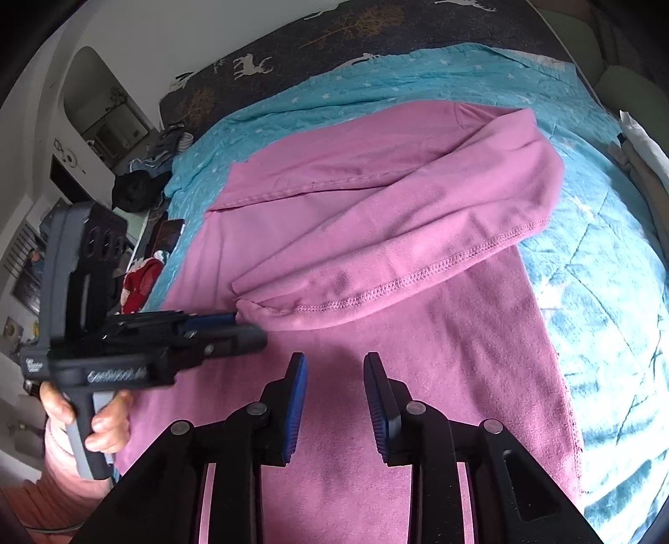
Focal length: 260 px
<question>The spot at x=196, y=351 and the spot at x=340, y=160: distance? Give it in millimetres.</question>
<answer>around 229 mm</answer>
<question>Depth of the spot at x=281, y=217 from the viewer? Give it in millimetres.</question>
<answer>around 243 mm</answer>
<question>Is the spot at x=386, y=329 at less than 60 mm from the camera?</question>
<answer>no</answer>
